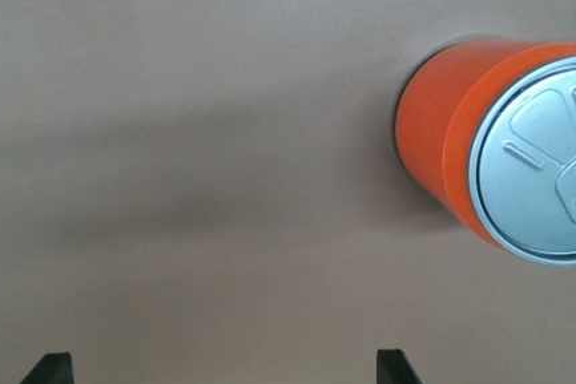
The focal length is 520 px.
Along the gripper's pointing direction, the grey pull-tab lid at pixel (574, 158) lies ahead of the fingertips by 22.3 cm.
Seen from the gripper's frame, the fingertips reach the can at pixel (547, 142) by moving 22.7 cm right, 5.5 cm up and 22.2 cm forward.
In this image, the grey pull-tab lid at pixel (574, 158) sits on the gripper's right.
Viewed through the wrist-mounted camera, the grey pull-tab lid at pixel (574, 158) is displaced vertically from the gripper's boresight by 4.3 cm up.
